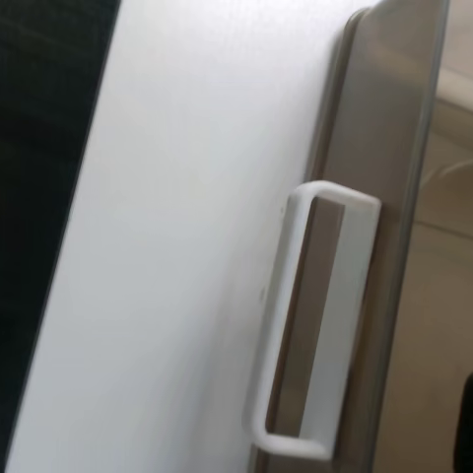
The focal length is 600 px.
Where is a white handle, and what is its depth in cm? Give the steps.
Location: (313, 443)
Edges: (284, 454), (336, 184)
Apparent span = √((336 - 284)² + (454 - 184)²) = 275 px
Physical span ≈ 10.1 cm
Distance from the camera = focal length · physical span / apparent span = 600 · 10.1 / 275 = 22.0 cm
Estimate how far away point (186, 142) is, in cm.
27.6
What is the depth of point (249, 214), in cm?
28.5
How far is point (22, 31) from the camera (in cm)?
94.0
